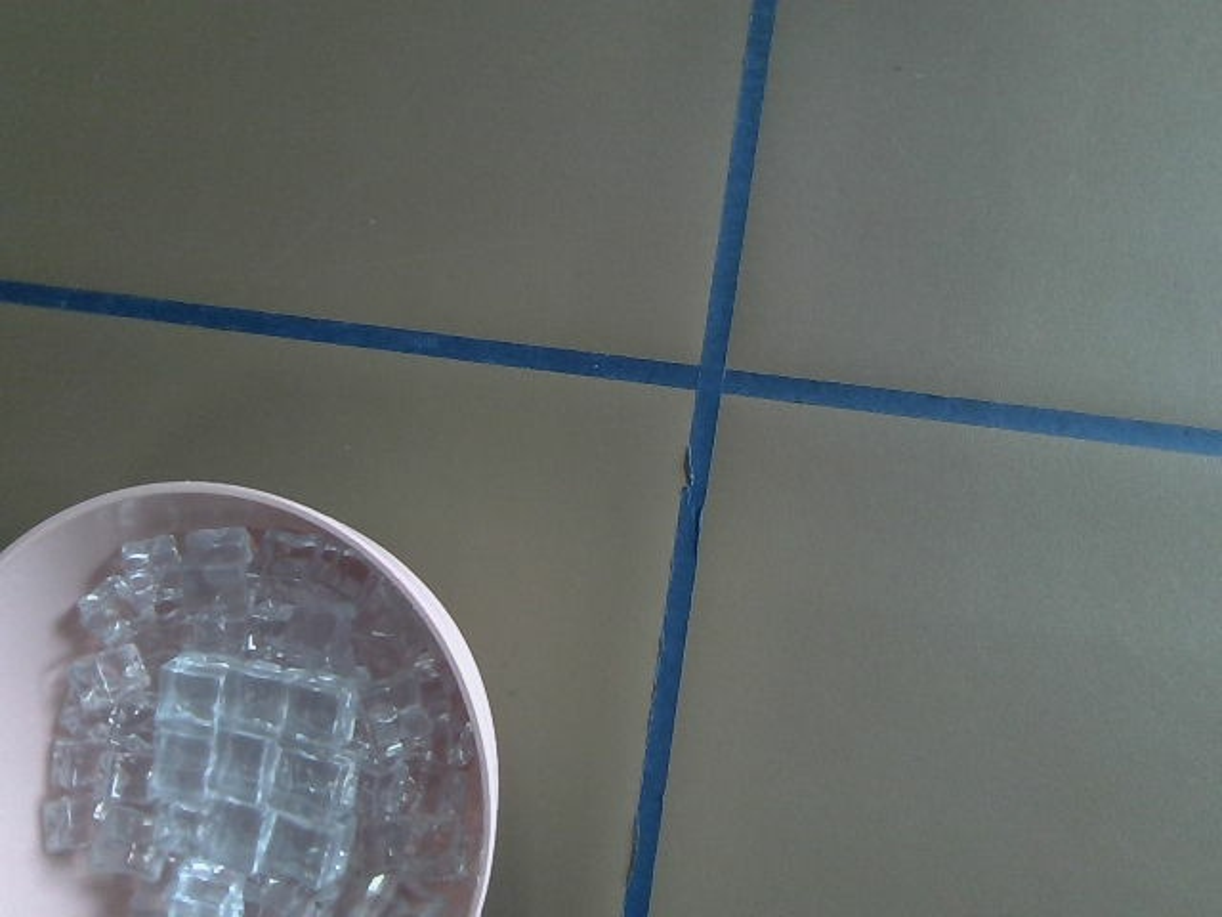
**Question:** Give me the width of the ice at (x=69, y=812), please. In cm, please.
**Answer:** 2.0 cm, roughly.

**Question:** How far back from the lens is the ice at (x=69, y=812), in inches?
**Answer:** Its depth is about 13.0 in.

